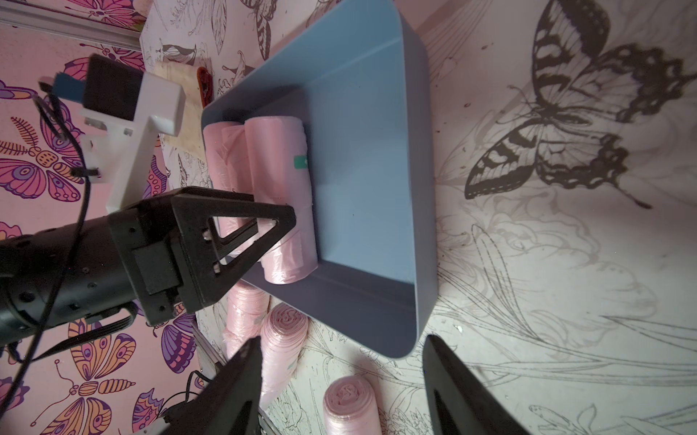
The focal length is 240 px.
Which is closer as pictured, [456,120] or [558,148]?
[558,148]

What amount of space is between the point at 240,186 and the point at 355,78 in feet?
0.47

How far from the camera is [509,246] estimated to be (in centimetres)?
12.9

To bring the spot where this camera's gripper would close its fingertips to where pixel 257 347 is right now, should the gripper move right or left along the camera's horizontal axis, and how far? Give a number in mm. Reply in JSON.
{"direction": "left", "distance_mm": 32}

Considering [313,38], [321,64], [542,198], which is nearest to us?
[542,198]

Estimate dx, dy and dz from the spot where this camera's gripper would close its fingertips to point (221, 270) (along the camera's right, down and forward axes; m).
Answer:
(-0.076, -0.017, 0.057)

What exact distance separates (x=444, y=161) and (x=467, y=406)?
0.11 metres

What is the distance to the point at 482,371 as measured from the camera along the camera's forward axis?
152 mm

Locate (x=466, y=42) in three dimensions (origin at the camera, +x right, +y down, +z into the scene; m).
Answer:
(0.063, -0.082, 0.125)

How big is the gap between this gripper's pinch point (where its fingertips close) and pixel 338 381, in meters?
0.16

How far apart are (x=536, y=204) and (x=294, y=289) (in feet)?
0.64

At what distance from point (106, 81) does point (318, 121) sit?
5.22 inches

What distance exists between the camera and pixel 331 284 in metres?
0.23

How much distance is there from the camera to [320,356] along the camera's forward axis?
0.915 feet

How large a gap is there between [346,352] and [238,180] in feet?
0.63

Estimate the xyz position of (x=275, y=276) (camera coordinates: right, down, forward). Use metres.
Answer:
(-0.061, 0.053, 0.222)

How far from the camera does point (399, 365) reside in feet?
0.66

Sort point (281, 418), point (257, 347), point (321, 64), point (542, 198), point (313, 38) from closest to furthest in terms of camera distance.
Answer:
point (257, 347) < point (542, 198) < point (313, 38) < point (321, 64) < point (281, 418)

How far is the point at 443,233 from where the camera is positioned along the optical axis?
0.15 m

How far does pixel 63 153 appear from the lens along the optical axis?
54.2cm

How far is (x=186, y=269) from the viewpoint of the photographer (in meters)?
0.14

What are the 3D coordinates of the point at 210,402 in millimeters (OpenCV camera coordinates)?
(-35, 47, 65)

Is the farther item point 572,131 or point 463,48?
point 463,48

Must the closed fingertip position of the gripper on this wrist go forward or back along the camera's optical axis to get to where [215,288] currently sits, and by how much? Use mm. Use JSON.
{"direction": "forward", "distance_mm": 52}

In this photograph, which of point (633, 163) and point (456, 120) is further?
point (456, 120)

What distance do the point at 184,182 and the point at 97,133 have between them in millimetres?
408

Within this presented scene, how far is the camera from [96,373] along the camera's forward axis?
60.5 cm
